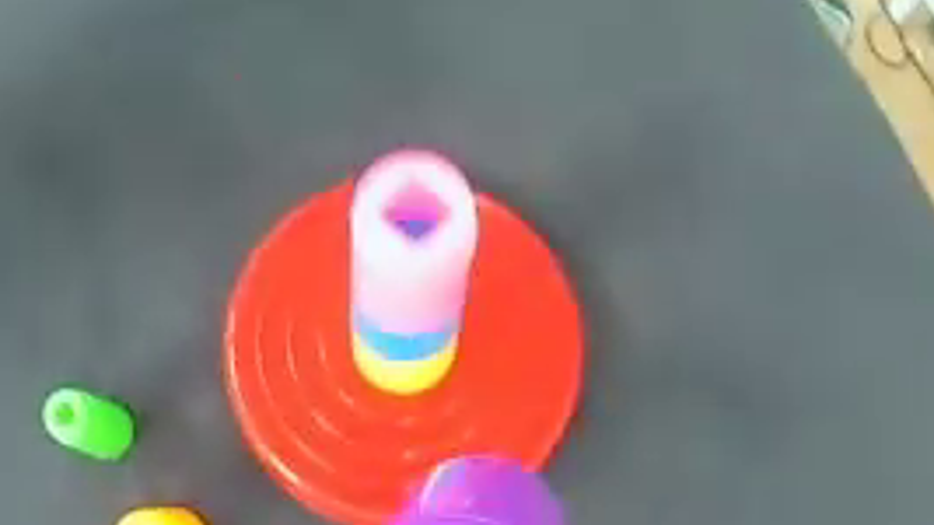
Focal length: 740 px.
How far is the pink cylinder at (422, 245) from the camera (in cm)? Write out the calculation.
Physical size ≈ 3.5 cm
Edges: (351, 245), (473, 245)
Size in pixels = 473 - 351 = 122 px
Distance from the camera = focal length · physical size / size in pixels = 740 · 3.5 / 122 = 21.2 cm
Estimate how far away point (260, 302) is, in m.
0.338
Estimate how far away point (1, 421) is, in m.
0.329
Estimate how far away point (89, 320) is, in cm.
34.8
